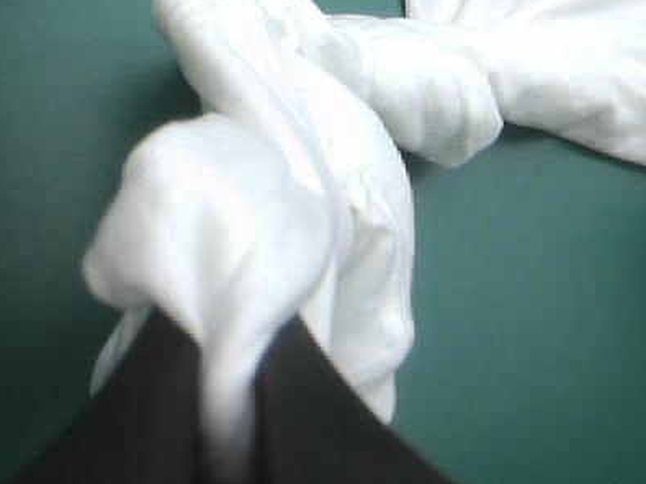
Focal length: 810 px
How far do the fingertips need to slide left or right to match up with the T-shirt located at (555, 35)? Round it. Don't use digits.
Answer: right seventeen centimetres
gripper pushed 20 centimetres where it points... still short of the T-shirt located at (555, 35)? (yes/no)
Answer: yes
